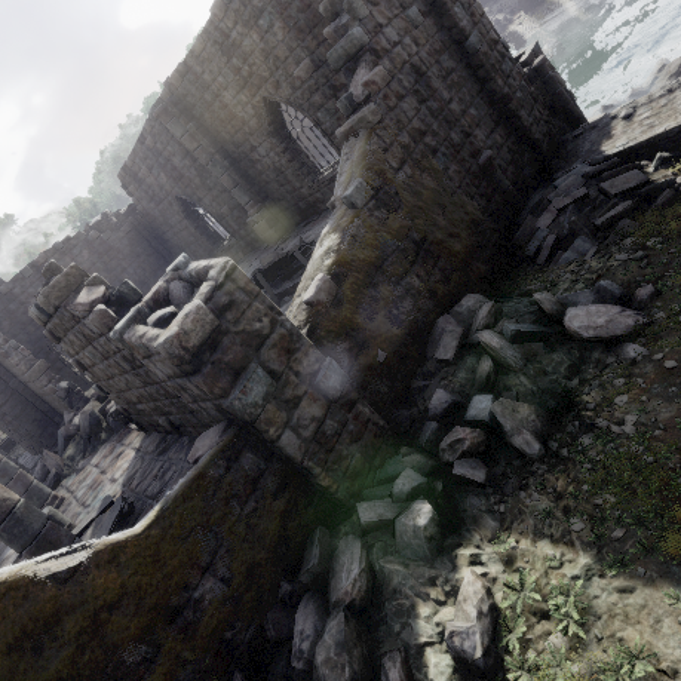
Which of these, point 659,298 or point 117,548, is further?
point 659,298

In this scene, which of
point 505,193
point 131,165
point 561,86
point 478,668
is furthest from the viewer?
point 131,165

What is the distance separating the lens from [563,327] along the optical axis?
7.02m

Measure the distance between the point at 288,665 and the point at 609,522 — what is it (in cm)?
369

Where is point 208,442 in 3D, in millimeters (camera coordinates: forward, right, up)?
(5950, -1660, -1243)

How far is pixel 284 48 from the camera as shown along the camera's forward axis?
12.5m

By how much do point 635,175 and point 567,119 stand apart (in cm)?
501

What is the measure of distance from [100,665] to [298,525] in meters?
2.49

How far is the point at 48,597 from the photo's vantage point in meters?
4.58

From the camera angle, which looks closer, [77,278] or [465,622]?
[465,622]

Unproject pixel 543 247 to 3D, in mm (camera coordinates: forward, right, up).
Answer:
(9431, 3888, 1860)

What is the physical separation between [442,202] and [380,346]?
354cm

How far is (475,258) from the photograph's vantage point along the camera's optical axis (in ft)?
31.7

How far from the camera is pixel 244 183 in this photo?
17.4m

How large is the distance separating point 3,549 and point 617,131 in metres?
19.8

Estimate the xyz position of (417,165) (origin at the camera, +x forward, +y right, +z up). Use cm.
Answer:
(902, 147, 341)

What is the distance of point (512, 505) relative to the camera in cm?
582

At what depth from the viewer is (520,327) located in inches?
287

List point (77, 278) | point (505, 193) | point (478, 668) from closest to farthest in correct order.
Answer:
point (478, 668) → point (77, 278) → point (505, 193)

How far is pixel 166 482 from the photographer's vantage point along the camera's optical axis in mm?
9068

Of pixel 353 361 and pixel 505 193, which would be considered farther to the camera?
pixel 505 193

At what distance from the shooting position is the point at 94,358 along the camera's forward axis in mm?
9007

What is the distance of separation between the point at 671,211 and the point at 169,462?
10.1 m
